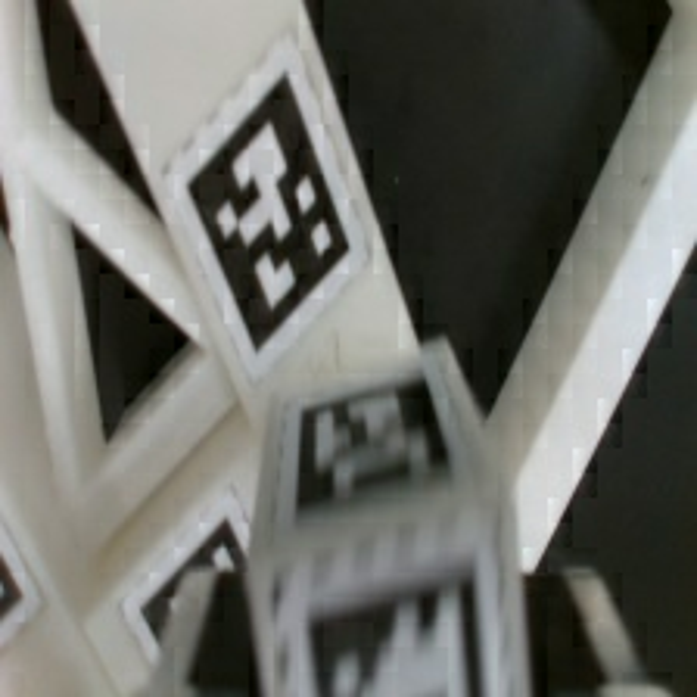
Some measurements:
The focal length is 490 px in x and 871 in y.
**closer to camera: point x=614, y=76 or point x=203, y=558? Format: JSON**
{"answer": "point x=203, y=558"}

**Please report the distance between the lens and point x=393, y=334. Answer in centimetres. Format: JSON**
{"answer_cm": 11}

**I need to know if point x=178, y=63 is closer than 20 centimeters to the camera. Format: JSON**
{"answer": true}

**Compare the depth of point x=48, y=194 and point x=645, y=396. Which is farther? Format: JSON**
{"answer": "point x=645, y=396"}

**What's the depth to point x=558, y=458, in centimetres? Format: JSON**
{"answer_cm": 18}

